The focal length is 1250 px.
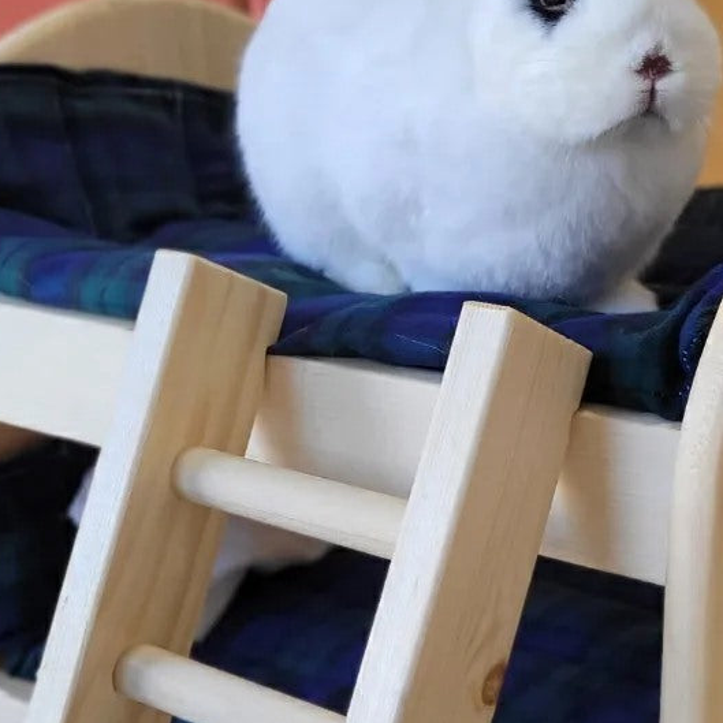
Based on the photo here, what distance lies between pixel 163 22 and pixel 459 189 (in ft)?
2.10

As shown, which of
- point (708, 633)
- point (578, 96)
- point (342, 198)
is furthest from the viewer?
point (342, 198)

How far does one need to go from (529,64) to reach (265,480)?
11.4 inches

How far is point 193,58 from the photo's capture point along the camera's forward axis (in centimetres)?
139

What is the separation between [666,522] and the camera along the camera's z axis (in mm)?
645

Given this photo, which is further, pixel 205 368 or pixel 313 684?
pixel 313 684

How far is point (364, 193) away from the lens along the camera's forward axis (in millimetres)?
886

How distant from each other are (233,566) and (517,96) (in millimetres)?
492

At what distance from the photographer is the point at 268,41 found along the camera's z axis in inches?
40.6

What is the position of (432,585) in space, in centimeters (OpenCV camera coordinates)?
(4, 11, 63)

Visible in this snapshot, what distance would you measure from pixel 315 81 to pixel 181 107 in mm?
377

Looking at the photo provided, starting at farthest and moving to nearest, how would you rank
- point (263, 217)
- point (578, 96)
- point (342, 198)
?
1. point (263, 217)
2. point (342, 198)
3. point (578, 96)

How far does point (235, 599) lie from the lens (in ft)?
3.54

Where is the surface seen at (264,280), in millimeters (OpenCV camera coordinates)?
(-68, -57, 922)

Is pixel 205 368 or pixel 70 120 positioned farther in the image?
pixel 70 120

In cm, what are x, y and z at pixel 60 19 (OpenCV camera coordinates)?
(-28, -32, 126)

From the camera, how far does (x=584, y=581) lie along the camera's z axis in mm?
1116

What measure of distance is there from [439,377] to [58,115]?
57 centimetres

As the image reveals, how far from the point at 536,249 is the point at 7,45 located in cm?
61

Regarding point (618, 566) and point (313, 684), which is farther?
point (313, 684)

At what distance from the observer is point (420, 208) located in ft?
2.83

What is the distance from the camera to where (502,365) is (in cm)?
64

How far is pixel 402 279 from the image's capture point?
36.7 inches
